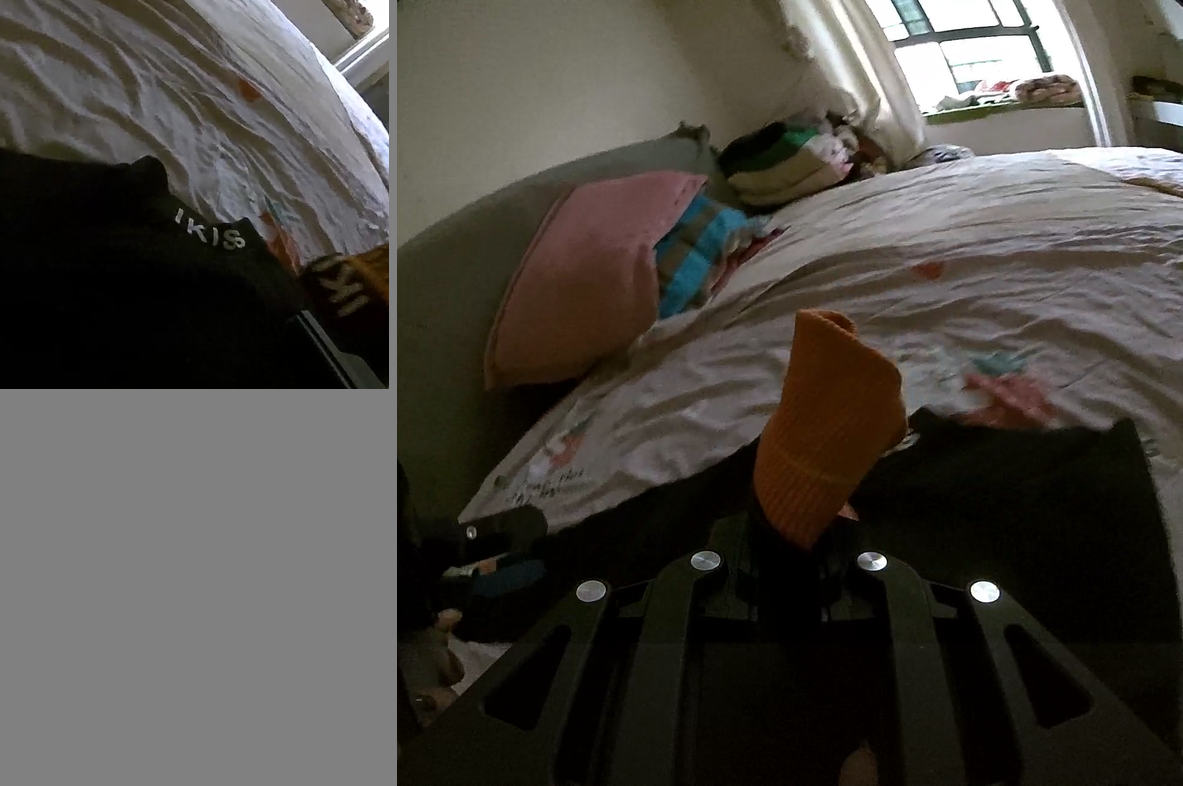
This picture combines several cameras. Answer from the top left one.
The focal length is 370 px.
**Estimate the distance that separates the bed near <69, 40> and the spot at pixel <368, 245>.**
604 millimeters

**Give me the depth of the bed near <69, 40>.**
335 millimeters

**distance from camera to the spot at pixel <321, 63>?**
1462 millimeters

